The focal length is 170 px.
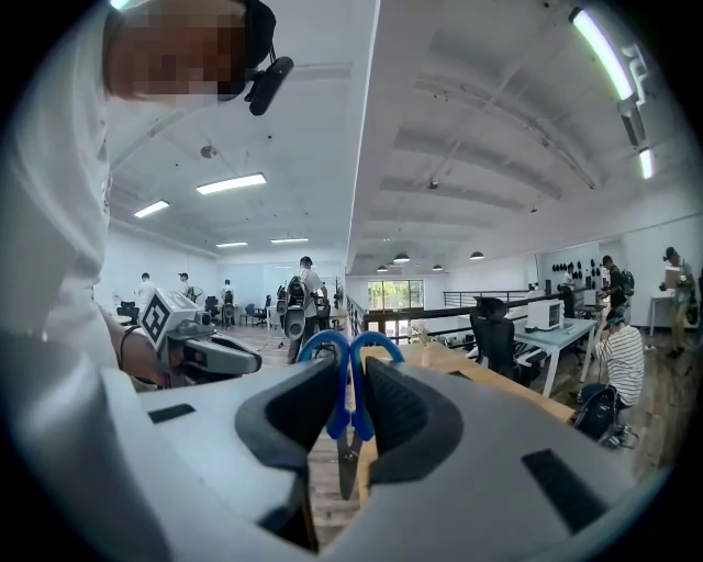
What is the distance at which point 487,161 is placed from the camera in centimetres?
227.8

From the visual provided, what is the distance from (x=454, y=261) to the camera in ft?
20.65

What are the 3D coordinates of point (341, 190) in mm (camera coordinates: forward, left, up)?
(3768, 225, 2147)

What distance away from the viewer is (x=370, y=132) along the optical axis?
77.3 cm

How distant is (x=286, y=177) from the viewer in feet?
10.25

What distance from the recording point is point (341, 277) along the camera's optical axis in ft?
19.28

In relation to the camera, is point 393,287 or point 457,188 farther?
point 393,287

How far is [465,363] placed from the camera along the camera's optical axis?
0.86 m

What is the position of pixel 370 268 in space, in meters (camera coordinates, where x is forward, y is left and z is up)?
(6.143, -0.763, 0.370)

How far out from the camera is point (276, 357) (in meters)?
2.84

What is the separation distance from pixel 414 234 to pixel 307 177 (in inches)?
175.16

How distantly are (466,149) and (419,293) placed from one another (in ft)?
16.30

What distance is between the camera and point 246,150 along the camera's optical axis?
2186 millimetres

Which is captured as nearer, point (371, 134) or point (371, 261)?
point (371, 134)

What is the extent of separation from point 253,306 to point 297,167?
15.543 ft

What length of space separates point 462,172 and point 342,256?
4.43 meters

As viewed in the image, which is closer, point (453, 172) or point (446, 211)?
point (453, 172)
